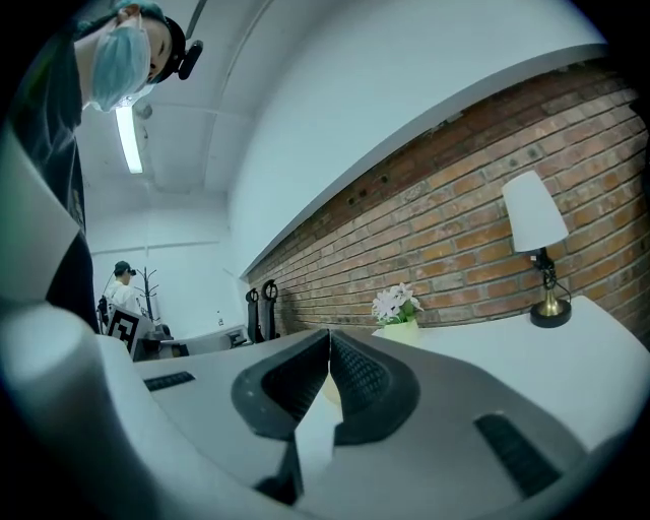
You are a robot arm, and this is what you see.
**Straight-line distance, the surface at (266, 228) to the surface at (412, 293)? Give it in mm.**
About 1124 millimetres

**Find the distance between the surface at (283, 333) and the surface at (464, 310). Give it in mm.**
About 1619 millimetres

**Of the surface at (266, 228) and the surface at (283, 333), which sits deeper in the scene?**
The surface at (283, 333)

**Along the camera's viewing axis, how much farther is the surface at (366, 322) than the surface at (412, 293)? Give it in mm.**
About 181 millimetres

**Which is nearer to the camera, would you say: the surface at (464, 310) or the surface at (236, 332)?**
The surface at (464, 310)

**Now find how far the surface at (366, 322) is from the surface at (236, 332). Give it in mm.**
About 1914 millimetres

